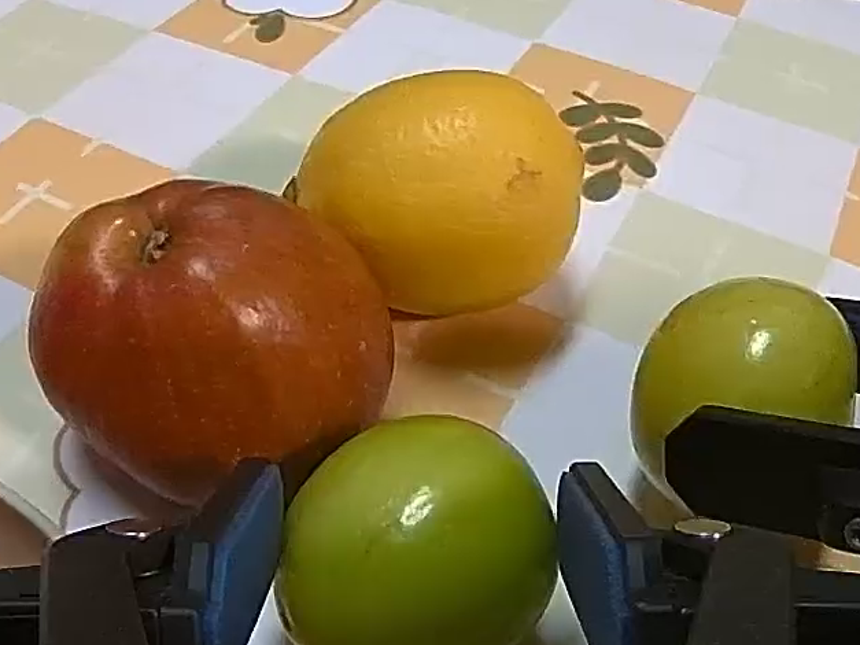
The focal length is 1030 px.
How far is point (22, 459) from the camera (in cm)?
20.6
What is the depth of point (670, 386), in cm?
17.2
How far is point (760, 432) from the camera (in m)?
0.150
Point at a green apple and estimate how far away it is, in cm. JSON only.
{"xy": [750, 345], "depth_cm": 16.8}
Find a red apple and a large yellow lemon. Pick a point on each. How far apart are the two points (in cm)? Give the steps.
Red apple: at (202, 327), depth ~ 17.1 cm
Large yellow lemon: at (446, 172), depth ~ 20.6 cm
Offset across the image ~ 5.1 cm
Depth offset = 20.6 - 17.1 = 3.5 cm
Distance = sqrt(offset across the image**2 + depth offset**2) = sqrt(5.1**2 + 3.5**2) = 6.2 cm
